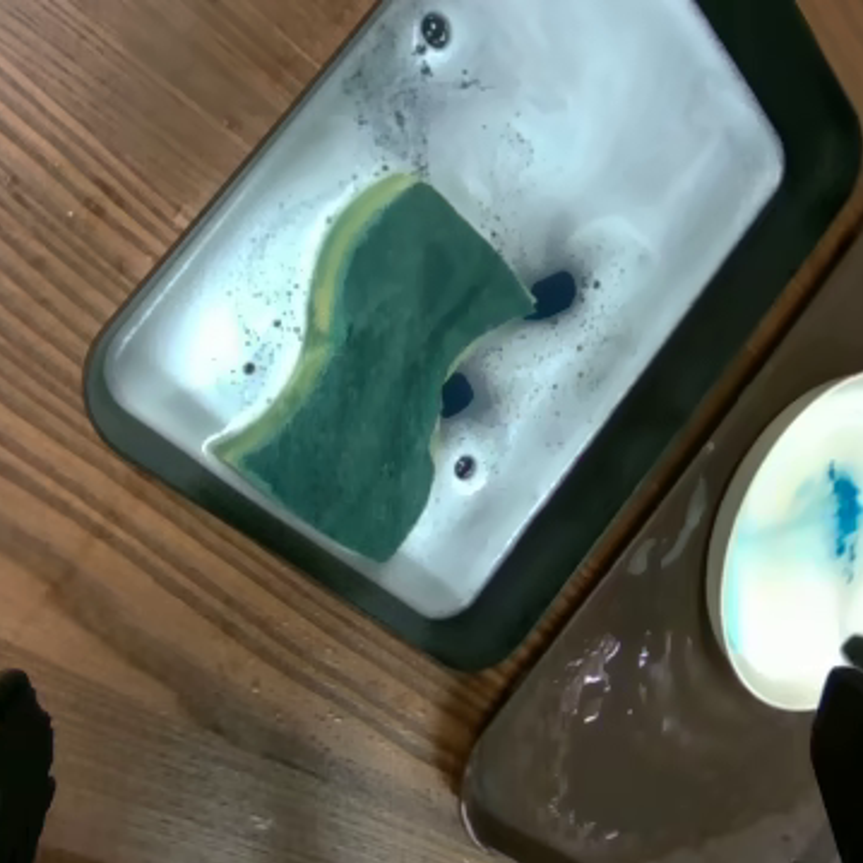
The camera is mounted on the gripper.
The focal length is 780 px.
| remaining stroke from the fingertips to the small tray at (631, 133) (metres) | 0.255 |
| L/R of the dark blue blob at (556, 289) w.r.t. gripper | right |
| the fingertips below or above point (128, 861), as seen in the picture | above |
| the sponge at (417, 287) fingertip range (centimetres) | 17.6 |
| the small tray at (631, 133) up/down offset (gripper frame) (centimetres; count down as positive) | -4.4 |
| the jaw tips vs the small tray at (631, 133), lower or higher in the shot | lower |
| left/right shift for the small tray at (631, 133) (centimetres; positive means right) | +7.8 |
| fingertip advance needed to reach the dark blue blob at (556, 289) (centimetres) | 22.9 |
